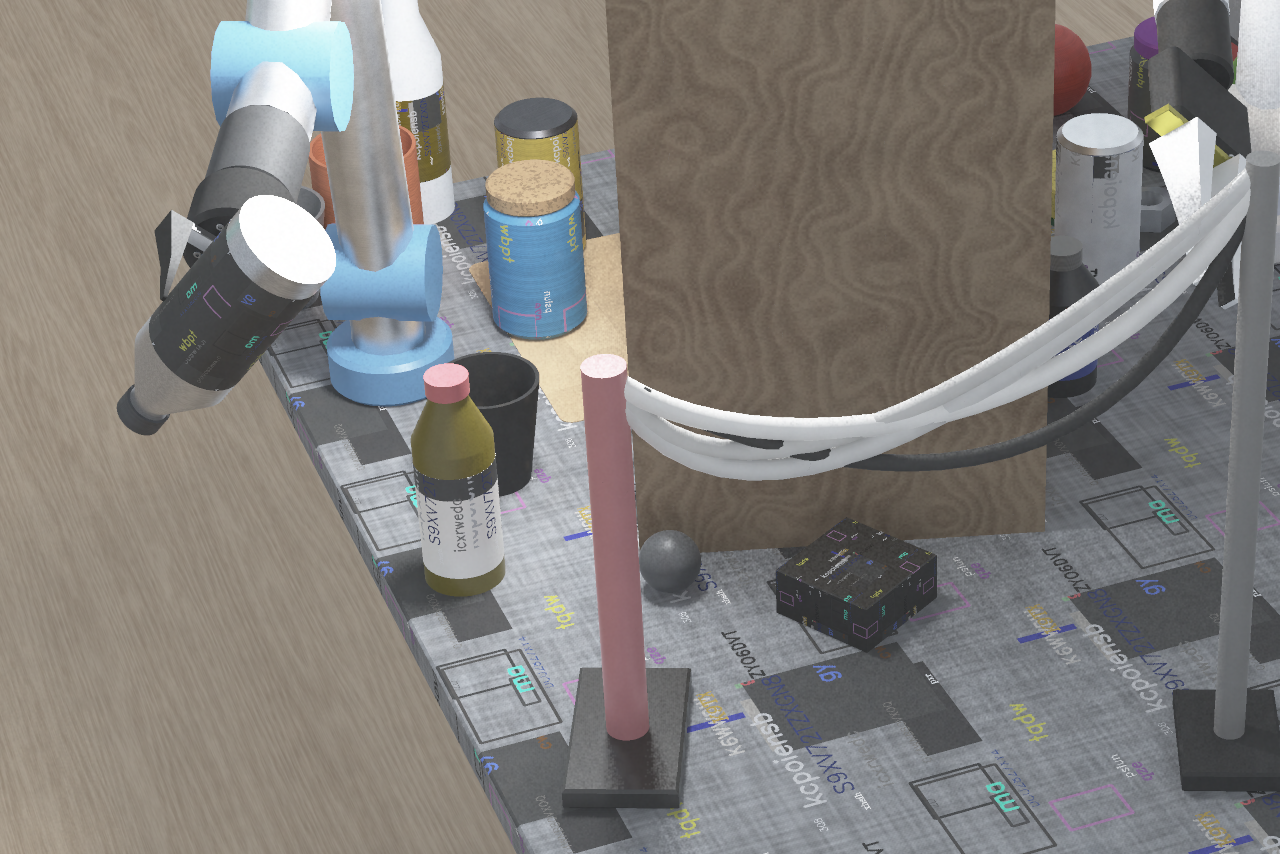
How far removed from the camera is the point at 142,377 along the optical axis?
191.9 cm

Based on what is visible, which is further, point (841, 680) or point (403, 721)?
point (403, 721)

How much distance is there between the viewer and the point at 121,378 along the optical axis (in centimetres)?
369.3

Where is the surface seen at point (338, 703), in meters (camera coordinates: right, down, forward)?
(-0.295, 0.271, 3.157)

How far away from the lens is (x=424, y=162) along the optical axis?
103.14 inches

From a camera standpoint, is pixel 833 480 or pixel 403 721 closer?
pixel 833 480

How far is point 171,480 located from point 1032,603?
155.1cm

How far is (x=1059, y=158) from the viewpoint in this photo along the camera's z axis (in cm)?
247.2

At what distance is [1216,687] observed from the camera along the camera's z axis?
6.556ft

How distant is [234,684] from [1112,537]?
4.010 feet

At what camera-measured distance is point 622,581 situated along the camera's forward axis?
197.3cm

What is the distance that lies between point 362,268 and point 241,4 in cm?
224.0

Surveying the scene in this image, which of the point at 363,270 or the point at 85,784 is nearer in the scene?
the point at 363,270

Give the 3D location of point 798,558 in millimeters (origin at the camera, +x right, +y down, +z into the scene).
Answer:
(106, 88, 2160)

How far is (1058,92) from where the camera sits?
2712 mm

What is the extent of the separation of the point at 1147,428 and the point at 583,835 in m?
0.591

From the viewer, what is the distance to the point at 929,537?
2235 millimetres
